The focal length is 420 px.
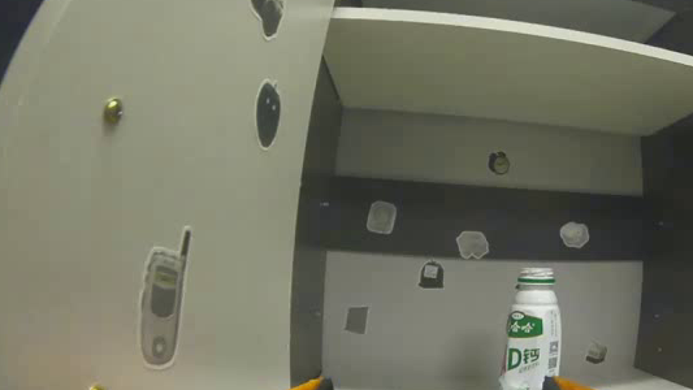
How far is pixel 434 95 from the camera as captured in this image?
21.08 inches

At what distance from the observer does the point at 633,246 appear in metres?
0.539

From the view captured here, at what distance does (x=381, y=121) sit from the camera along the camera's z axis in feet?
2.014

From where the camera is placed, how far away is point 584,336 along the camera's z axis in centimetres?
53.5

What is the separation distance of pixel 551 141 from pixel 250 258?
525 millimetres

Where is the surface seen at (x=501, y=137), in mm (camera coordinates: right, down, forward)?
(232, -100, 590)

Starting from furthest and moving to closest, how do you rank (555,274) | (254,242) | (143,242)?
(555,274), (254,242), (143,242)

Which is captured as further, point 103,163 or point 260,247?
point 260,247

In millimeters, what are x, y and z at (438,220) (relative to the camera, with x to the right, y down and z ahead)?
(131, 42, 582)

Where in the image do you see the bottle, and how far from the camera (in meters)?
[528,350], 0.350 meters

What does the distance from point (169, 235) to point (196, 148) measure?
4.4 centimetres

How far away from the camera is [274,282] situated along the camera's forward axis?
27.5 centimetres

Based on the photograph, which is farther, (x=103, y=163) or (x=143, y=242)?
(x=143, y=242)

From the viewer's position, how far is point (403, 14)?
1.213 feet

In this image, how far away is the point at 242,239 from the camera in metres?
0.226

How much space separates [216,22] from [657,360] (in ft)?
2.298

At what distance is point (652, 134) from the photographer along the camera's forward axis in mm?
529

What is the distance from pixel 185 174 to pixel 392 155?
46.3cm
